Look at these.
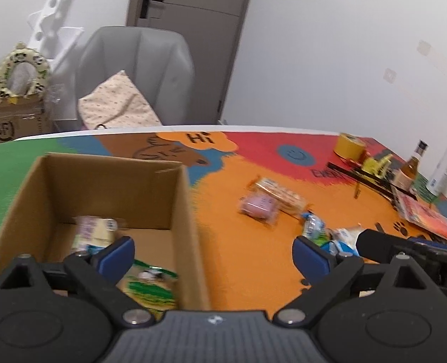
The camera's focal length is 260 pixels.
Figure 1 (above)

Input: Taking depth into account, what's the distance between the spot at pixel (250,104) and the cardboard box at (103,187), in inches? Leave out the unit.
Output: 66.3
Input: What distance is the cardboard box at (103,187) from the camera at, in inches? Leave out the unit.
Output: 10.2
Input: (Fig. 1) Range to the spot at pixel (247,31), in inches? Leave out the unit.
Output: 69.1
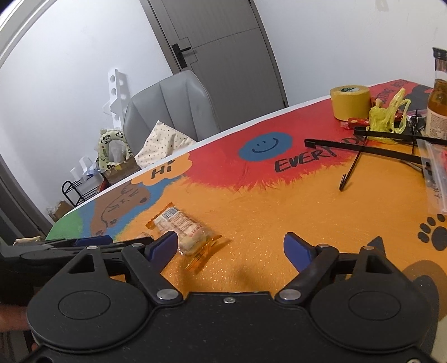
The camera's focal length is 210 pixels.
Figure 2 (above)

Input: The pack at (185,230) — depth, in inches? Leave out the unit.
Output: 8.8
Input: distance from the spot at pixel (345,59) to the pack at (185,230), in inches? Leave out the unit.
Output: 39.0
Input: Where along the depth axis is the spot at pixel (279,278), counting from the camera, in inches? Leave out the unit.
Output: 6.5
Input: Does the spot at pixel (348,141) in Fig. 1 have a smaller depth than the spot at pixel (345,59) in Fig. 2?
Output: Yep.
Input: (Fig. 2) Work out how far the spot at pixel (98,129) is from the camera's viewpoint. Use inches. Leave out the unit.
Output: 65.9
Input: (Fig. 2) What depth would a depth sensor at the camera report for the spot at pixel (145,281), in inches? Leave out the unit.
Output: 2.4
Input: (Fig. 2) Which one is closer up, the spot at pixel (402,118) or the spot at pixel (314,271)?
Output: spot at pixel (314,271)
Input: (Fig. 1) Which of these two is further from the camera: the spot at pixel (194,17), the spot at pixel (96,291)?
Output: spot at pixel (194,17)
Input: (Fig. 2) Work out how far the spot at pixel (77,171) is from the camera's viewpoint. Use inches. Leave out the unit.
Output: 65.0
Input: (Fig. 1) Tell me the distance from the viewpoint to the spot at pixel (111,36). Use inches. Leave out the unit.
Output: 34.0
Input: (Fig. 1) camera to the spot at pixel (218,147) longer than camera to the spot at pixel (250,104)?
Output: Nope.
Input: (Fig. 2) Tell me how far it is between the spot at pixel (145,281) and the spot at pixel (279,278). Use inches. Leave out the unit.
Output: 5.3
